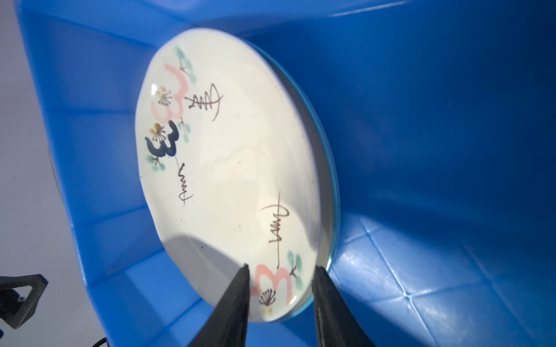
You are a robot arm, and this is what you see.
in the frame, does the blue plastic bin seen at column 427, row 80 sit left or right of the cream plate seen at column 226, row 157? -> right
To put the cream plate seen at column 226, row 157 at the blue plastic bin seen at column 427, row 80, which way in the frame must it move? Answer with up or down. -> up
Is the blue plastic bin seen at column 427, row 80 a place that the cream plate seen at column 226, row 157 reaches by moving closer to the camera or farther from the camera? -> closer
